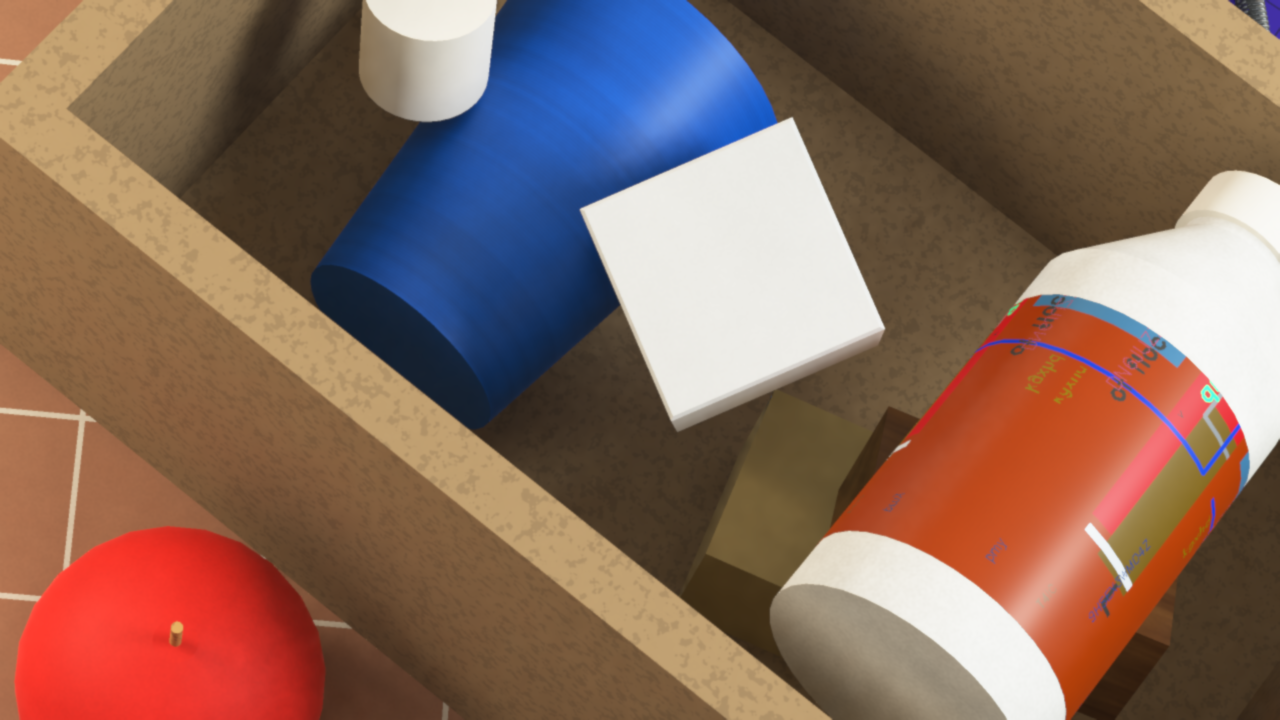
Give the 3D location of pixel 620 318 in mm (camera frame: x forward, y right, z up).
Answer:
(824, -5, 10)

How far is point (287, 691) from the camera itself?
28.67 inches

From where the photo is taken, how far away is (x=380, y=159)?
829mm

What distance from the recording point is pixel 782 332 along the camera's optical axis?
2.337 ft

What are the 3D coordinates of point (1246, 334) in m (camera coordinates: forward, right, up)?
(0.710, 0.126, 0.005)

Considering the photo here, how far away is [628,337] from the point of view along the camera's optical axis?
82.2 centimetres

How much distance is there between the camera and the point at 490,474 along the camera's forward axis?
680 mm

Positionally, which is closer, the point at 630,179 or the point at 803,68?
the point at 630,179

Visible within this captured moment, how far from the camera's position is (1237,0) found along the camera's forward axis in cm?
87.4

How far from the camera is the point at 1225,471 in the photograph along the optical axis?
708 mm

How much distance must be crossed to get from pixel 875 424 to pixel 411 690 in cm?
13.0

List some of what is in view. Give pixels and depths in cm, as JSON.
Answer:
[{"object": "cube", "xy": [734, 274], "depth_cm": 71.3}, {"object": "cap", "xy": [426, 55], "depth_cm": 74.5}]

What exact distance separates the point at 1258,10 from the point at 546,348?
0.224 metres

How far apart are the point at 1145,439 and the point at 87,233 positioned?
0.720 feet

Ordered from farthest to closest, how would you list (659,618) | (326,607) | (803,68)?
(803,68) → (326,607) → (659,618)

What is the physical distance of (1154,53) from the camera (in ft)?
2.473

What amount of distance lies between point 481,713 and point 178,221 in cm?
14.9

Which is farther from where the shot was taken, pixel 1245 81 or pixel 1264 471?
pixel 1264 471
